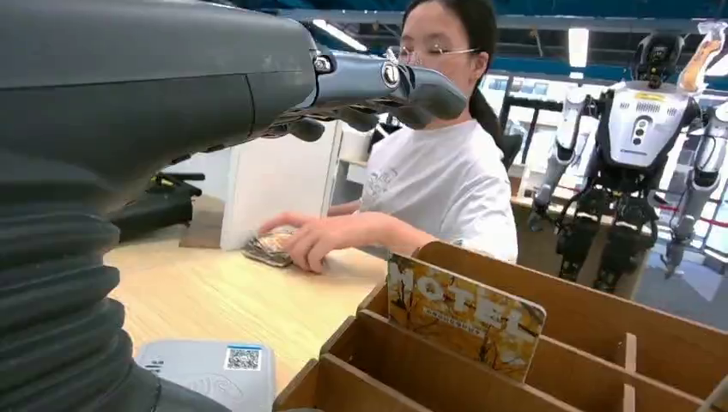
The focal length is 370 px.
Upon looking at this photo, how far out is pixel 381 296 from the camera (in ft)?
0.529

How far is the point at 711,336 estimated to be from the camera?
0.134 metres

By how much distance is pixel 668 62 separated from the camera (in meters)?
1.008

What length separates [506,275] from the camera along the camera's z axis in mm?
164

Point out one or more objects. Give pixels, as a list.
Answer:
- card [464, 319]
